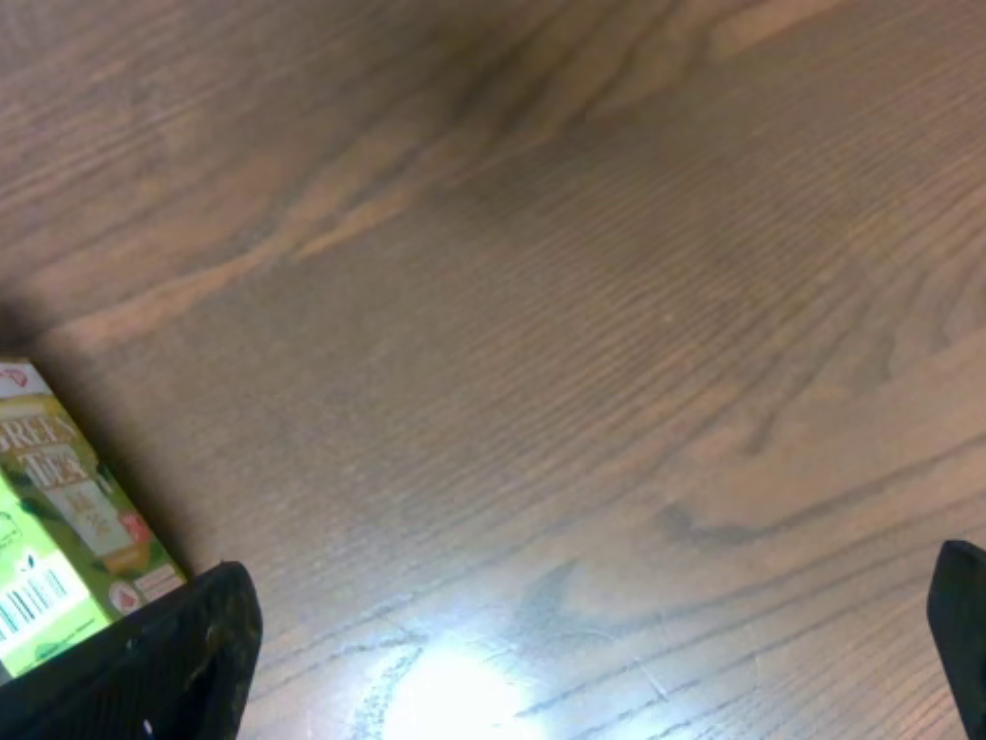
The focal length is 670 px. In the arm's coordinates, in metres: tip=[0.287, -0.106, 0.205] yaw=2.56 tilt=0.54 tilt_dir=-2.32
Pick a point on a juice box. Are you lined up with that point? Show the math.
Juice box: at (48, 558)
Spot straight below the gripper: (535, 489)
Offset right in the picture ≈ -0.175 m
Offset up in the picture ≈ -0.020 m
Picture right, in the arm's axes = (cos(yaw), sin(yaw)) = (cos(2.56), sin(2.56)) = (-0.836, 0.549)
Picture up, in the arm's axes = (-sin(yaw), cos(yaw)) = (-0.549, -0.836)
Move = offset right × picture right + offset up × picture up = -0.175 × (-0.836, 0.549) + (-0.020) × (-0.549, -0.836) = (0.157, -0.079) m
Target = tip + move = (0.287, -0.106) + (0.157, -0.079) = (0.444, -0.185) m
Length of the move = √(0.157² + (-0.079)²) = 0.176 m
Lined up (within 0.02 m)? 0.176 ≥ 0.02, so no
